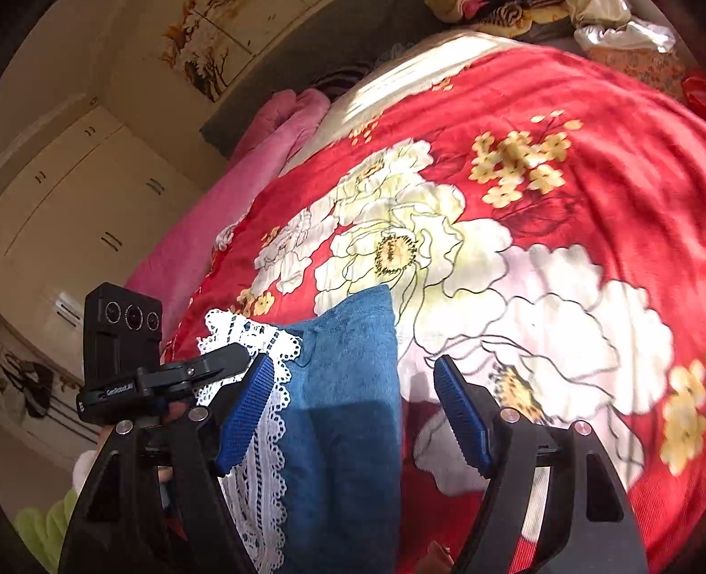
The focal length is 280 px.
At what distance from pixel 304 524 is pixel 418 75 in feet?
2.81

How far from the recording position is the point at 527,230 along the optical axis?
143mm

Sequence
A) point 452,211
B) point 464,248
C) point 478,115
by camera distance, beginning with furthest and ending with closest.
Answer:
point 478,115, point 452,211, point 464,248

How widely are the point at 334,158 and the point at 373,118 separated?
0.12m

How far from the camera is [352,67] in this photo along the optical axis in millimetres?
1244

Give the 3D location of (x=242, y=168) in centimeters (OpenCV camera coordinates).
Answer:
(-36.3, -38.7, 79.4)

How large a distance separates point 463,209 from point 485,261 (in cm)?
5.8

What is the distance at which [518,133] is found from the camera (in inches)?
7.01

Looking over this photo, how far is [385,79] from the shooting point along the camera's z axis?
79.1 centimetres

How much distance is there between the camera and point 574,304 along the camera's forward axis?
0.10m

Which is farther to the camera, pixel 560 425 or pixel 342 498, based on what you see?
pixel 342 498

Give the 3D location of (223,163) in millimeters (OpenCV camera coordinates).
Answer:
(-1315, -1248, 2378)

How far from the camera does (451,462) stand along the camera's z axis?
4.10 inches

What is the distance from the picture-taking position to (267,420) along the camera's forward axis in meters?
0.15

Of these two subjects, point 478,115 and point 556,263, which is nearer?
point 556,263

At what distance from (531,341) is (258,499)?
0.18m

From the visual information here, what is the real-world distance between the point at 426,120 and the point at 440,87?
0.14 m

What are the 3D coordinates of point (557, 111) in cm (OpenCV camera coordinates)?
(18.3, -15.8, 15.8)

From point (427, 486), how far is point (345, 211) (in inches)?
10.97

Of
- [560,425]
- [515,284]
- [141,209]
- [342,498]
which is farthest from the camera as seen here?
[141,209]

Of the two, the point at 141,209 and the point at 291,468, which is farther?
the point at 141,209

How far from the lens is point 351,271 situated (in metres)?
0.24

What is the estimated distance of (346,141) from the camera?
1.674 feet
